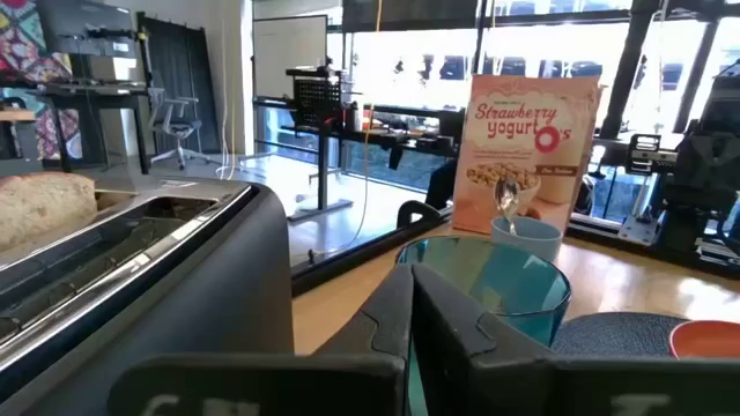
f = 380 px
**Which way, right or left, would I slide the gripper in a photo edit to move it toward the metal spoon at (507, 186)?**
right

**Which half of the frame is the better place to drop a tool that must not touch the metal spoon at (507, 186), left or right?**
left

